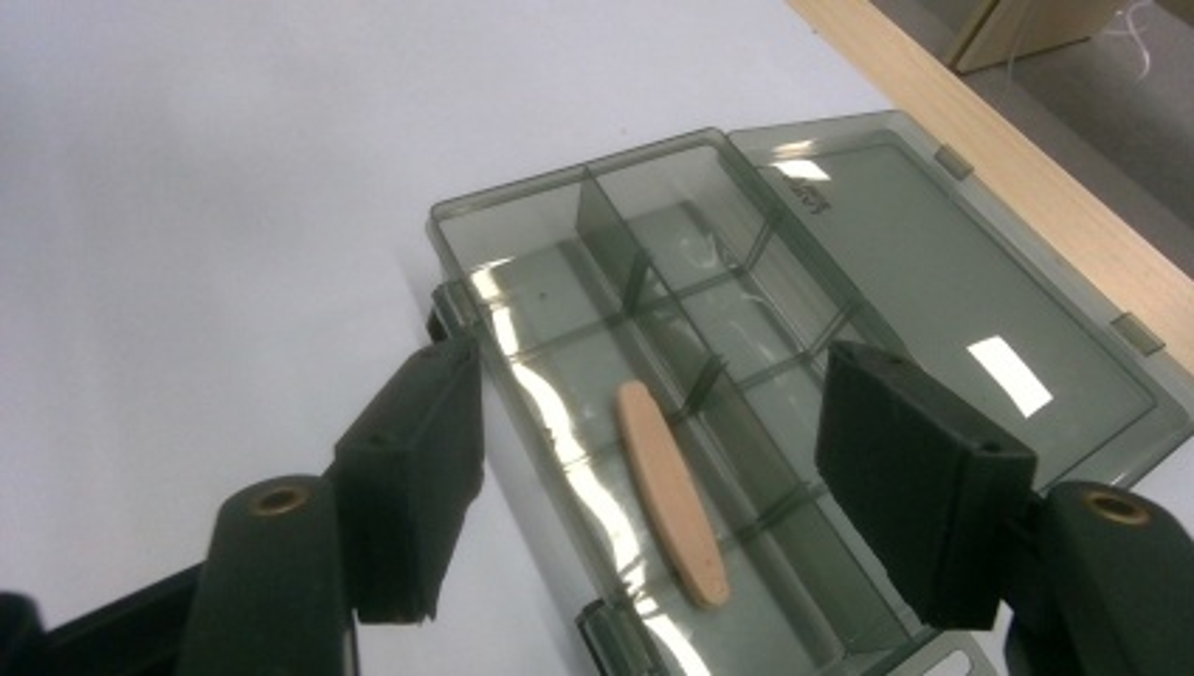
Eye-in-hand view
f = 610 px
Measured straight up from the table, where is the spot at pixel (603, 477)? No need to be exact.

0cm.

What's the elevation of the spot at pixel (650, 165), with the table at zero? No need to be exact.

3cm.

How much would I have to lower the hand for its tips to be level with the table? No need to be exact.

11cm.

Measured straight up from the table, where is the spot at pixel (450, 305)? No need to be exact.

3cm.

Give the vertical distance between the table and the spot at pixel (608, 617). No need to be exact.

3cm.

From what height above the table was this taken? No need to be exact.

21cm.

